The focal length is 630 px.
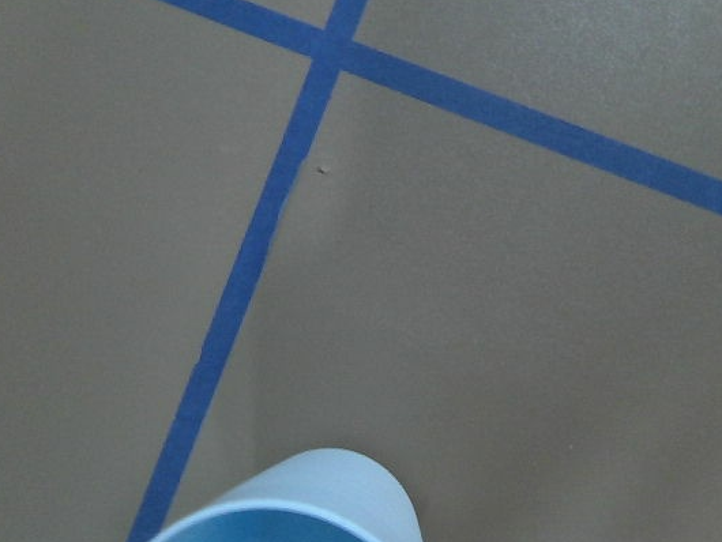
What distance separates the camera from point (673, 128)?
0.20 m

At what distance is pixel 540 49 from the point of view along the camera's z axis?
20.0 cm

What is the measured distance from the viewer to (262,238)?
0.21 metres

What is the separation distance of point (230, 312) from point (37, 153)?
87 millimetres

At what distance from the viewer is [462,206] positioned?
0.671ft

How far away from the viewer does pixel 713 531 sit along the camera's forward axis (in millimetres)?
199

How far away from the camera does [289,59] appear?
0.21 metres

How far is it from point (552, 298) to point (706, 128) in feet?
0.23

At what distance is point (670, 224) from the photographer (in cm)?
19.8

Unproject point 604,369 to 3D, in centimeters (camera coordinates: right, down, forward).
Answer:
(7.9, 3.2, 20.1)

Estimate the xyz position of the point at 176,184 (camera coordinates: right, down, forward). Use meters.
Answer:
(-0.062, -0.029, 0.215)

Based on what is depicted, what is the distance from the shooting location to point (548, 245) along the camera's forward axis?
0.20m

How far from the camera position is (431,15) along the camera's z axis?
0.20m

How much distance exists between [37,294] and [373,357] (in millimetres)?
119

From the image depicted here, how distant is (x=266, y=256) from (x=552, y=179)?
0.10 meters

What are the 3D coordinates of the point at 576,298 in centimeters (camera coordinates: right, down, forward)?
(7.0, 0.9, 20.1)

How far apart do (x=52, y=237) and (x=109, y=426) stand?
69 mm

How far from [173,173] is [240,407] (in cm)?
8.3
